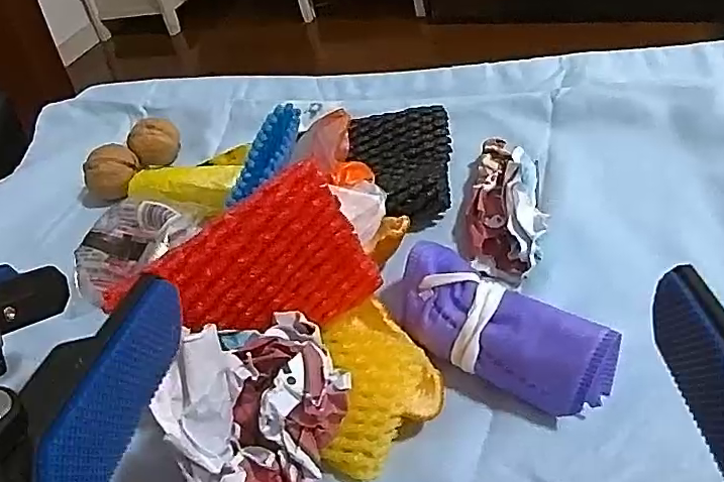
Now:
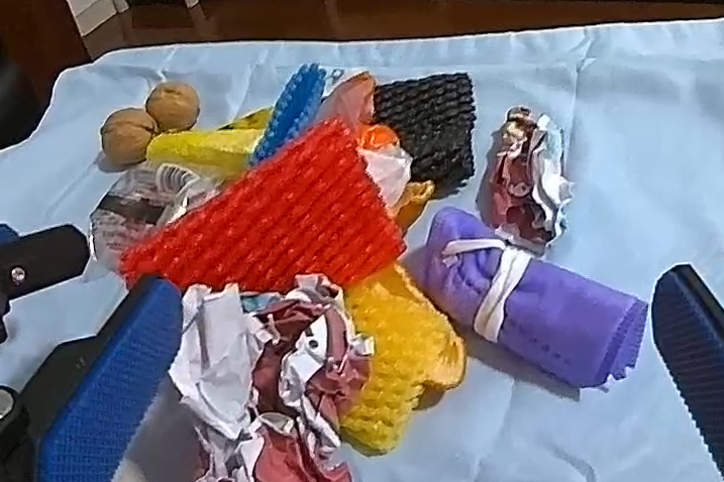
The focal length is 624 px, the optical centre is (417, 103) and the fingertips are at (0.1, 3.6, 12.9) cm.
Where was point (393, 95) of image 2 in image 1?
[369, 129]
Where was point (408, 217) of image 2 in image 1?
[385, 251]
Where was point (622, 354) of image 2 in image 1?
[596, 383]
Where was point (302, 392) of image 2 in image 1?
[282, 427]
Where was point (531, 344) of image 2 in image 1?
[508, 375]
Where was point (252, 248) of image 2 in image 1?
[231, 286]
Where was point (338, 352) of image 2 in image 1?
[316, 387]
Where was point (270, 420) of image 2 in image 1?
[252, 454]
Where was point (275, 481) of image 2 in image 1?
out of view
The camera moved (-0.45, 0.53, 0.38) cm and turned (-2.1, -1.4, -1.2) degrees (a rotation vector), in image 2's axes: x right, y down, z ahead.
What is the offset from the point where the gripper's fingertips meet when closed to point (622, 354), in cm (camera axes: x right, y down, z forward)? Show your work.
Same point in image 1: (596, 383)
Lens distortion: too large to triangulate
Depth by eye: about 18.4 cm
Right of the camera: about 6.7 cm
Down from the camera: about 8.2 cm
From the fingertips = (right, down, depth) - fingertips = (6.7, 8.2, 18.4) - (0.1, 3.6, 12.9) = (6.6, 4.6, 5.5) cm
Is that point where the fingertips would close? no
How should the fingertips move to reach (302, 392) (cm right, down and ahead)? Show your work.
Same point in image 1: (282, 427)
Lens distortion: too large to triangulate
Depth by eye: about 16.8 cm
Right of the camera: about -3.4 cm
Down from the camera: about 8.6 cm
From the fingertips = (right, down, depth) - fingertips = (-3.4, 8.6, 16.8) - (0.1, 3.6, 12.9) = (-3.5, 5.0, 3.9) cm
Is that point where the fingertips would close? no
